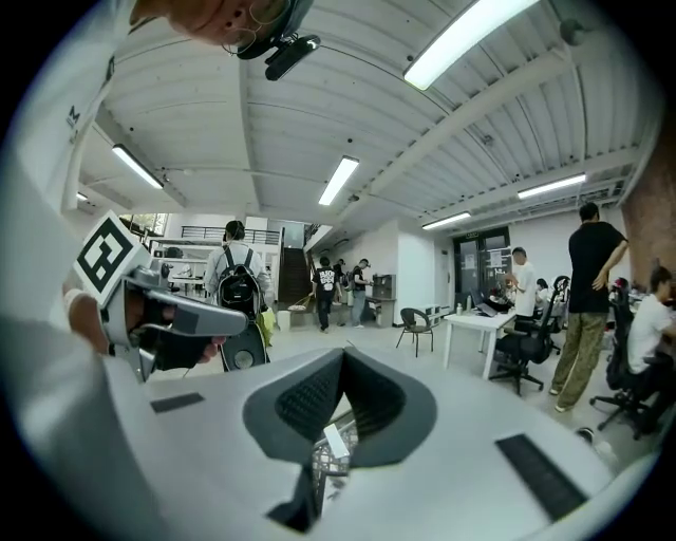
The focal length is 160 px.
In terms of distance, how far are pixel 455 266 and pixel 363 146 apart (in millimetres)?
4812

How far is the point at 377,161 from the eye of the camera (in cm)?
209.0

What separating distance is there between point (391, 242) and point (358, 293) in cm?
160.3

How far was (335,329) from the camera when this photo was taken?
3.588 m

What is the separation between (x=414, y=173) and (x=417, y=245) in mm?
2222

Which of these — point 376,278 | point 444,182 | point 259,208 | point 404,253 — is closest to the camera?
point 444,182

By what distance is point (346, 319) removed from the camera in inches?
167.61

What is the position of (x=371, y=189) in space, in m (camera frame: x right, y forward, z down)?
(0.475, 2.646, -1.450)

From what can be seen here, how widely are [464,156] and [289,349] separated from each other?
396.8 cm

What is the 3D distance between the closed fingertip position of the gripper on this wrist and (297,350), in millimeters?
2672

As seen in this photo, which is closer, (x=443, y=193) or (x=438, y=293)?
(x=443, y=193)

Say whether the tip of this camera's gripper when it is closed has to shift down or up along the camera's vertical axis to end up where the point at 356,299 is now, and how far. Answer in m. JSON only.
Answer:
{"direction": "down", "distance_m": 0.628}

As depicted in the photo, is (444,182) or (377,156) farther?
(444,182)

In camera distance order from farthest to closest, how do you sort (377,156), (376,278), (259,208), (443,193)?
1. (376,278)
2. (259,208)
3. (443,193)
4. (377,156)

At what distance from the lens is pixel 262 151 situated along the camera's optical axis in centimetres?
182.5

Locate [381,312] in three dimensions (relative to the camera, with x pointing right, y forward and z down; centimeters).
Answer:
(89.1, 370.5, 98.4)

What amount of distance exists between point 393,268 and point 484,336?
8.157ft

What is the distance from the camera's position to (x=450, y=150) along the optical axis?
1637mm

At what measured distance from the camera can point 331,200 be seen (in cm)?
252.8

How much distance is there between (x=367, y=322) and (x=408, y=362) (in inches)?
90.11

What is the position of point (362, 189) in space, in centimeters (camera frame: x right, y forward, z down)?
(35.3, 288.3, -157.4)

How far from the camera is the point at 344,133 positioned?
5.265ft

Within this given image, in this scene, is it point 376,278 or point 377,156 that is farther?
point 376,278

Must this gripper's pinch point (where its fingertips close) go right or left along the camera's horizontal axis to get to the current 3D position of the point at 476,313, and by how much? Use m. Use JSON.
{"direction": "right", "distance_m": 1.634}

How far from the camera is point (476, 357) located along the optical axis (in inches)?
71.50

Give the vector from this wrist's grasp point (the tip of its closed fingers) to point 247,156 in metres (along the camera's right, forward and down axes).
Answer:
(-1.293, 1.578, -1.588)

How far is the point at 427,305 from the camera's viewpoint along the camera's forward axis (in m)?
3.782
